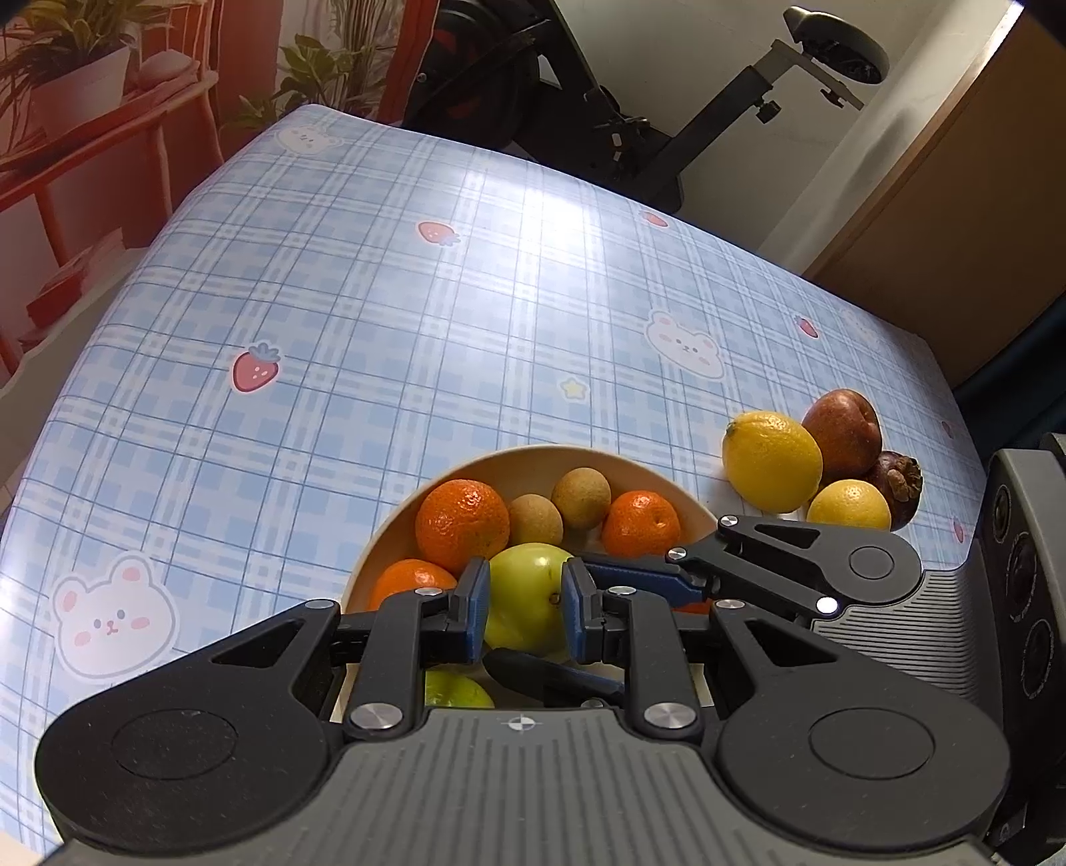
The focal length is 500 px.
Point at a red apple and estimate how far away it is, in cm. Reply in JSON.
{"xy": [841, 419], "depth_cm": 27.5}
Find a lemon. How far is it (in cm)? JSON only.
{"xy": [771, 458], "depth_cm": 24.3}
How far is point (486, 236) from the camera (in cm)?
32.5
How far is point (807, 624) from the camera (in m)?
0.136
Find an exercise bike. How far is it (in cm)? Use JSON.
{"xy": [479, 91], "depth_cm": 89.0}
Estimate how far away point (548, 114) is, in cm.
90.5
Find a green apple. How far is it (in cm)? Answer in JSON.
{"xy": [527, 572], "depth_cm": 15.1}
